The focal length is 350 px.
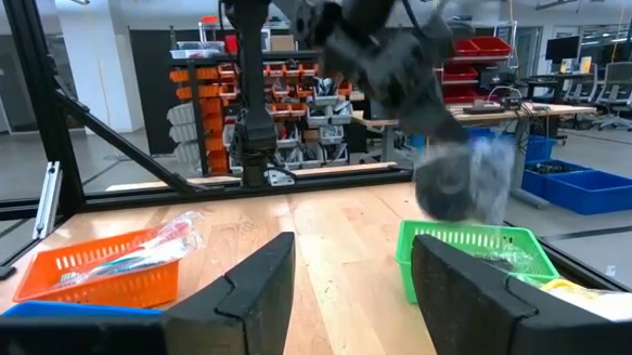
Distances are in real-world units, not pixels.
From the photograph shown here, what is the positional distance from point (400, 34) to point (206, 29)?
383.1 cm

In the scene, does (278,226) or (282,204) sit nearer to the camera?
(278,226)

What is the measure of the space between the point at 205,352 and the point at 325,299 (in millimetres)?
376

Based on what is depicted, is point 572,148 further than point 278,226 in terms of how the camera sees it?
Yes

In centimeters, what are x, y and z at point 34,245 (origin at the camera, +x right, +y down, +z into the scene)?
(-46.0, 11.1, 56.6)

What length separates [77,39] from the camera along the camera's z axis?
4331 millimetres

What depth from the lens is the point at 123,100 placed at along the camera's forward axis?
4.51 meters

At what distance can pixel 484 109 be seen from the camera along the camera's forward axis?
2.70 meters

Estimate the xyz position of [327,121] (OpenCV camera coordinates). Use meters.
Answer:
(0.084, -0.389, 2.483)

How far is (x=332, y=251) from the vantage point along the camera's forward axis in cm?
50.7

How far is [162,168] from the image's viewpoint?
704mm

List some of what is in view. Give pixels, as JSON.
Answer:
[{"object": "clear-wrapped dark disc", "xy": [462, 175]}]

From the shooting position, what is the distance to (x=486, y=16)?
4.51 metres

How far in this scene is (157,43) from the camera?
364.1 cm

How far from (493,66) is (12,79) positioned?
5714 mm

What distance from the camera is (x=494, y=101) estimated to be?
294.6cm

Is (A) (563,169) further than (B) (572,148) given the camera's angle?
No

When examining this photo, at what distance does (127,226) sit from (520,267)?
0.61m
